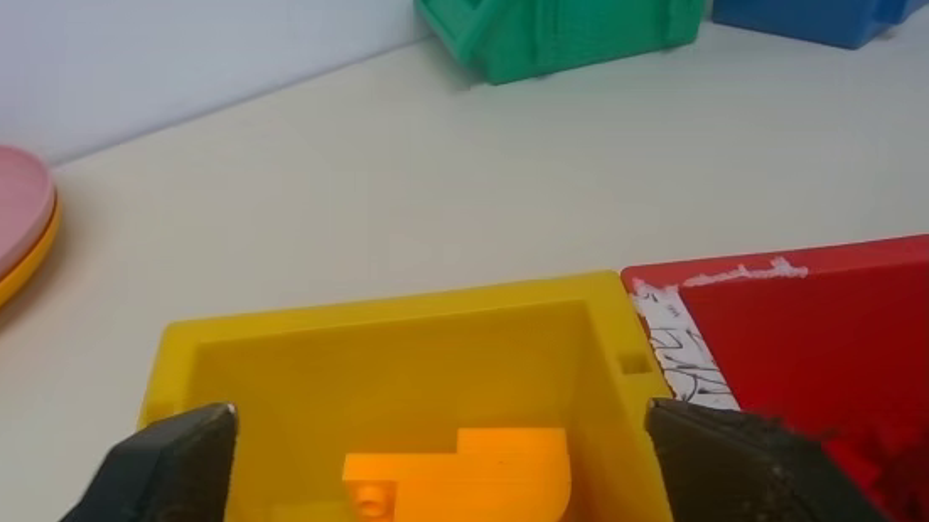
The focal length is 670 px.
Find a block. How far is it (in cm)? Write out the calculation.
Location: (467, 506)
Endpoints: (359, 517), (565, 517)
Size in the image = 565 − 359 = 206 px
True size ≈ 6.1 cm
Depth = focal length × true size ÷ size in the image = 670 × 6.1 ÷ 206 = 19.8 cm
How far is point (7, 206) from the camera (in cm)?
42.7
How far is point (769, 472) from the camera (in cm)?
7.2
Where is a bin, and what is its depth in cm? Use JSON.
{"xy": [371, 335], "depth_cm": 19.0}
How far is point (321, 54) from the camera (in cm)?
54.5
